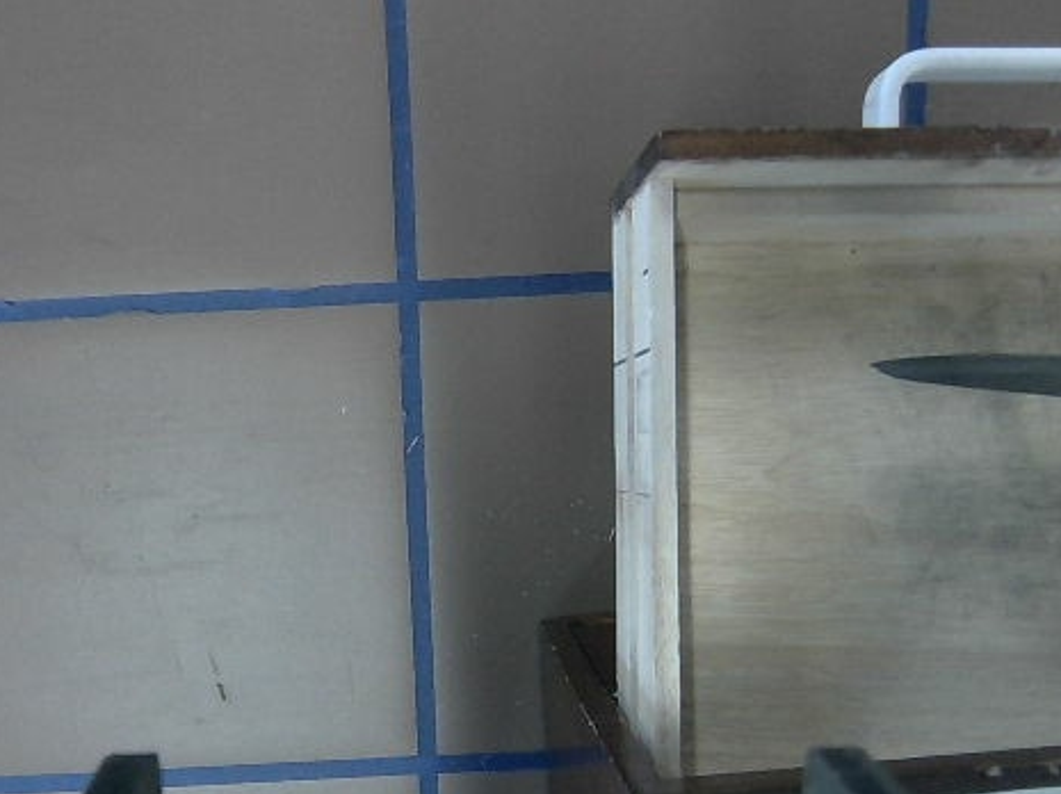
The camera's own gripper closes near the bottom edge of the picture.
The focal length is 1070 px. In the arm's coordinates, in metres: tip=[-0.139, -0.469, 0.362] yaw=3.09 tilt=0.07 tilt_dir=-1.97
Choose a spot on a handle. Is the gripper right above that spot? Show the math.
Handle: at (938, 62)
Spot straight below the gripper: (430, 476)
Gap right in the image ≈ 0.168 m
Gap up in the image ≈ 0.154 m
Image right, in the arm's axes = (cos(yaw), sin(yaw)) = (cos(3.09), sin(3.09)) = (-0.999, 0.052)
Image up, in the arm's axes = (-sin(yaw), cos(yaw)) = (-0.052, -0.999)
Move = gap right * image right + gap up * image up = 0.168 * (-0.999, 0.052) + 0.154 * (-0.052, -0.999) = (-0.176, -0.145) m
Target = tip + move = (-0.139, -0.469) + (-0.176, -0.145) = (-0.315, -0.614) m
Distance to move = sqrt((-0.176)^2 + (-0.145)^2) = 0.228 m
Lined up (within 0.02 m)? 0.228 >= 0.02, so no
